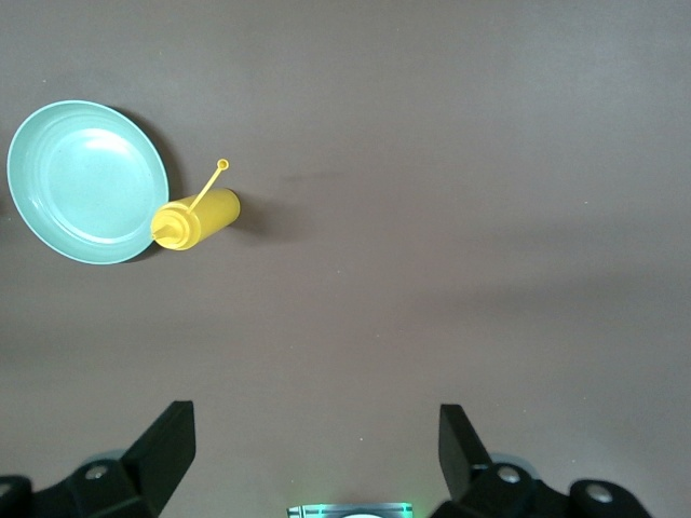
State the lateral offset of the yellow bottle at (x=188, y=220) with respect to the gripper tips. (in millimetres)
left by 138
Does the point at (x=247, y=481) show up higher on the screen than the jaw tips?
no
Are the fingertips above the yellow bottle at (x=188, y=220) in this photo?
no
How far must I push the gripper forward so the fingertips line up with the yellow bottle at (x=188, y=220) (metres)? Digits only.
0.241
